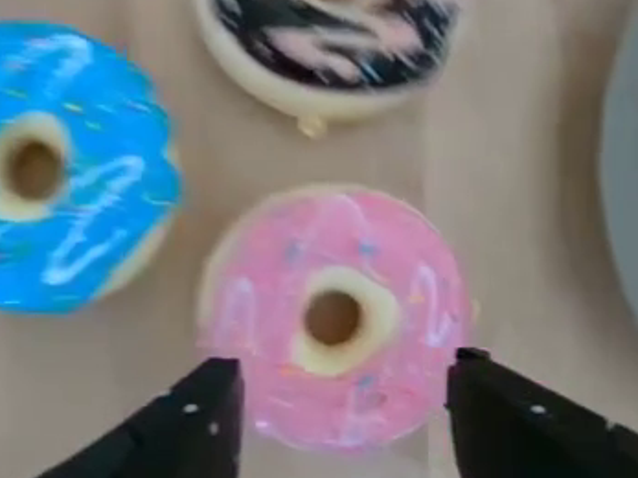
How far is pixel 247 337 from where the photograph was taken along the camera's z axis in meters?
0.17

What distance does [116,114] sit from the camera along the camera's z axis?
0.17m

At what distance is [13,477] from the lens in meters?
0.19

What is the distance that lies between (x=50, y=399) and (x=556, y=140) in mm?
196

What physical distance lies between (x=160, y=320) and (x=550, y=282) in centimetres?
13.8

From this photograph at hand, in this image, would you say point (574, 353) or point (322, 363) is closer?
point (322, 363)

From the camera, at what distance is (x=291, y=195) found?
0.20 metres

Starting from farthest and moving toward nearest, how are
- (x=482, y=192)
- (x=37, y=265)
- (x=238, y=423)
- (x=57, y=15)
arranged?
(x=482, y=192) → (x=57, y=15) → (x=37, y=265) → (x=238, y=423)

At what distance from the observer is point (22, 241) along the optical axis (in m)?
0.16

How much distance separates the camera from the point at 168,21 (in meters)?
0.19

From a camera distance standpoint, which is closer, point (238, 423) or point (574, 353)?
point (238, 423)

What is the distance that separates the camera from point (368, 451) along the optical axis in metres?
0.21

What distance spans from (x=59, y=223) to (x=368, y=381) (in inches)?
3.99

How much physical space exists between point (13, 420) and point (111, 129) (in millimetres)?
106

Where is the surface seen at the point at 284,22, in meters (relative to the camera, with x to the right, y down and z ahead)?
(-0.010, -0.061, 0.171)

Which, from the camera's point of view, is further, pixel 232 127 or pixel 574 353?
pixel 574 353

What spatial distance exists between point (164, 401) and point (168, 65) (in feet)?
0.46

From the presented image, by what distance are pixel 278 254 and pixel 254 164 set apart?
41mm

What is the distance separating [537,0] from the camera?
210 mm

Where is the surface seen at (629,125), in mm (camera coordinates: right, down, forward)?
(104, -38, 208)

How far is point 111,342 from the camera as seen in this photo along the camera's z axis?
0.643 feet

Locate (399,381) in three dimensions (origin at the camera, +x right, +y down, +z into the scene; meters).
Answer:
(0.024, 0.044, 0.182)

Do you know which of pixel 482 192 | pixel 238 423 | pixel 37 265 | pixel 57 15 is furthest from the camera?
pixel 482 192
